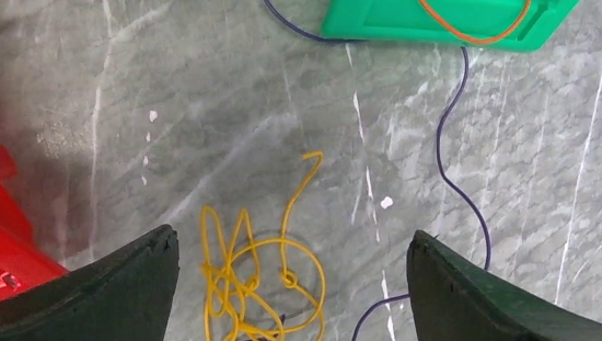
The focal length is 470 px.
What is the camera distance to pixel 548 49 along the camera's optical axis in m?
0.287

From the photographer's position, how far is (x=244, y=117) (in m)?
0.229

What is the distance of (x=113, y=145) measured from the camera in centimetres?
21.0

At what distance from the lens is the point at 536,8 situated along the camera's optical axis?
23.0 cm

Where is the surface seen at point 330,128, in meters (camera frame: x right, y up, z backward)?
(0.015, 0.021, -0.243)

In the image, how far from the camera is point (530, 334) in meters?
0.068

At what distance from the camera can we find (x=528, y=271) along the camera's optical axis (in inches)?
11.63

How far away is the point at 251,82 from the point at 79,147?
0.269 feet

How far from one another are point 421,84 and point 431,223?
0.256 ft

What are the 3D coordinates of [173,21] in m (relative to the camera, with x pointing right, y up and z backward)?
(-0.057, 0.067, -0.215)

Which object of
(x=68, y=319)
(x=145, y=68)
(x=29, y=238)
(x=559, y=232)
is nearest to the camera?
(x=68, y=319)

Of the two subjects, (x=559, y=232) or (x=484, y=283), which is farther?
(x=559, y=232)

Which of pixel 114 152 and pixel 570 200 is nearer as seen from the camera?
pixel 114 152

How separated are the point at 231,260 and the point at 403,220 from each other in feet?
0.322

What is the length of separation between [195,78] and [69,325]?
0.154 metres

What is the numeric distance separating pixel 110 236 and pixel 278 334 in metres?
0.096

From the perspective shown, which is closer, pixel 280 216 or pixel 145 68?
pixel 145 68

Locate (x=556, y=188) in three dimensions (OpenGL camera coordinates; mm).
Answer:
(164, -11, -298)

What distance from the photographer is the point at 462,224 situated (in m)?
0.276

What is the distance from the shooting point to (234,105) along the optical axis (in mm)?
227

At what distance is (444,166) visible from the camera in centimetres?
26.9

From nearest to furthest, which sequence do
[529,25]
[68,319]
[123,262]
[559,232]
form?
[68,319] → [123,262] → [529,25] → [559,232]

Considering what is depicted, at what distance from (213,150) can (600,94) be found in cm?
25.4
